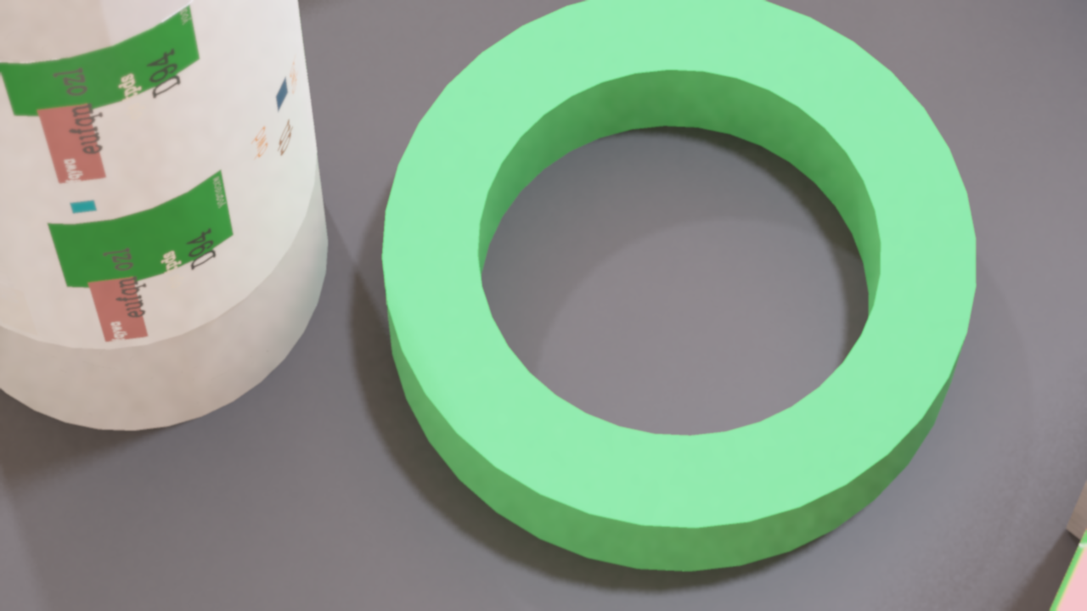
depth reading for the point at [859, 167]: 634 mm
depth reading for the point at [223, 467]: 634 mm
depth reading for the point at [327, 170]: 660 mm
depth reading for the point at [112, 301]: 582 mm
